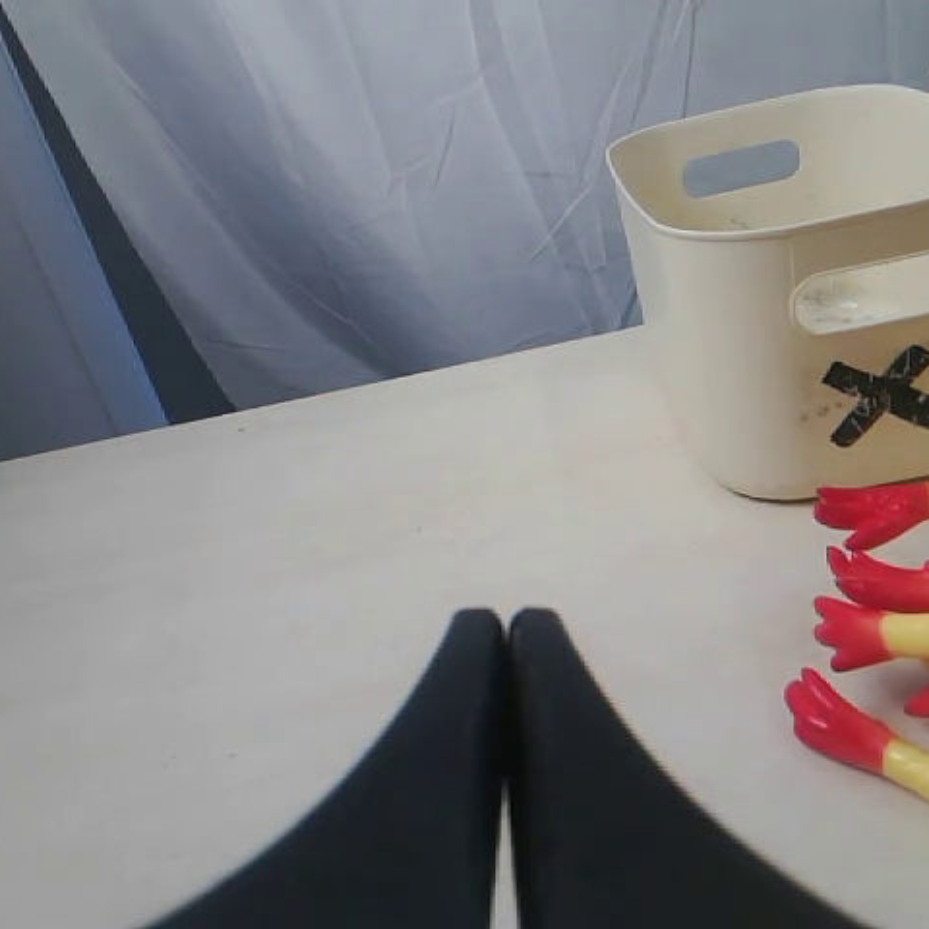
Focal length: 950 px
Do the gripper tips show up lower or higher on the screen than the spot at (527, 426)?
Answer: lower
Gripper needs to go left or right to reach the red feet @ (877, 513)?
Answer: right
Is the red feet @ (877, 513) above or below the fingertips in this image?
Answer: above
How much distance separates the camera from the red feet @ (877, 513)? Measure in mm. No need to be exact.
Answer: 325 millimetres
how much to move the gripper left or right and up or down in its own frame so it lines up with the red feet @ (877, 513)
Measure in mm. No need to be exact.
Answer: 127 millimetres right and 72 millimetres down
